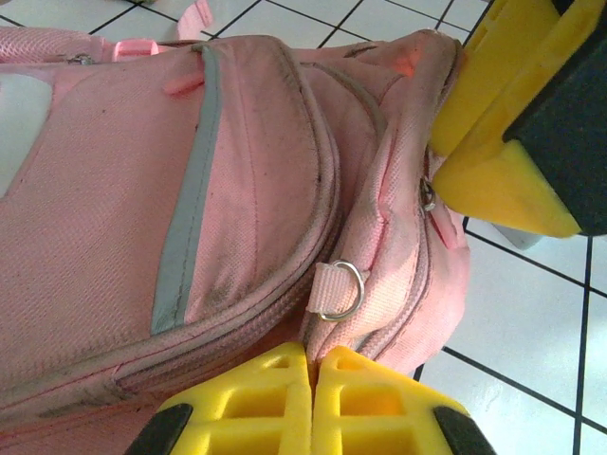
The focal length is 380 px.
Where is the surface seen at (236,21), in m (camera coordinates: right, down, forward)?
(-0.072, -0.231, 0.413)

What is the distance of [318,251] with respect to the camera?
9.7cm

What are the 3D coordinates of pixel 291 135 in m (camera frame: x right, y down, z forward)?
(-0.004, -0.033, 0.131)

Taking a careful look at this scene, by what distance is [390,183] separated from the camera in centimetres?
9.5

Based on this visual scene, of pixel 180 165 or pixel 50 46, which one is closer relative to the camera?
pixel 180 165

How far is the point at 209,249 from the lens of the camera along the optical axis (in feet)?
0.35

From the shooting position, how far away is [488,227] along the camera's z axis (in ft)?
0.99

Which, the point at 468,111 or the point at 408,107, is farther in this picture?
the point at 468,111

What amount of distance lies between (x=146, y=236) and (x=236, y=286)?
48mm

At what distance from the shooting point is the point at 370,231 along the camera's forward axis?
88mm

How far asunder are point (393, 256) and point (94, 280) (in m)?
0.09

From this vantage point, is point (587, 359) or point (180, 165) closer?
point (180, 165)

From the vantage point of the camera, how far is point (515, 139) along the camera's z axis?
8.4 cm

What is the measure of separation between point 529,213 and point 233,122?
4.22 inches

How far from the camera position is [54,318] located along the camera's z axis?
11.2 cm

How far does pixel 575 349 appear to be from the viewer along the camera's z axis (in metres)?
0.26
